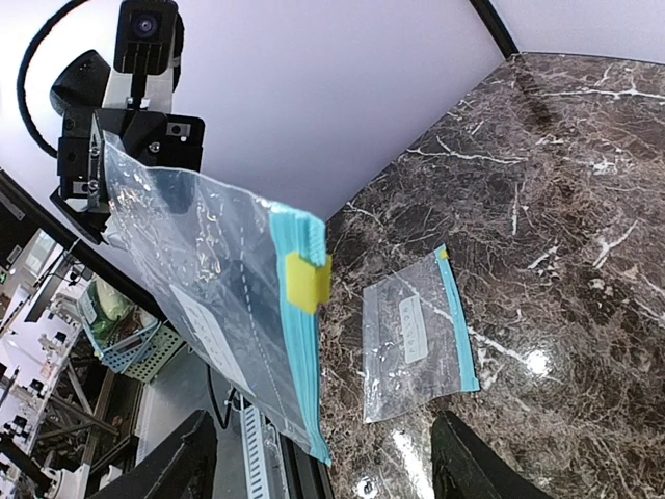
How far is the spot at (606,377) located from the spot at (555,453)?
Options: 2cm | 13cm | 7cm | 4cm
7cm
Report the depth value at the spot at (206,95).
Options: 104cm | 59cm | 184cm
59cm
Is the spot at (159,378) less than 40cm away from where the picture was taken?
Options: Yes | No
No
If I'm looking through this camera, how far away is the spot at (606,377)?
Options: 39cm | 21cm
21cm
